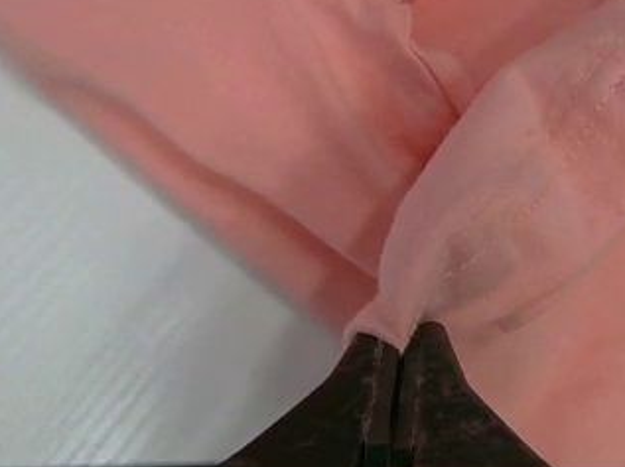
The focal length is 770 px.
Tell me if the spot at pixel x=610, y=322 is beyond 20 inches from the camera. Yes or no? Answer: no
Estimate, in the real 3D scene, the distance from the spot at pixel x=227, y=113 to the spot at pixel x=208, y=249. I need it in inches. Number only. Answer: 1.4
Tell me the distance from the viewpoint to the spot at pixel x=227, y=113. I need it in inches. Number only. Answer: 8.3
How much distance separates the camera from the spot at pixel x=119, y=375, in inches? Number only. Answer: 8.3
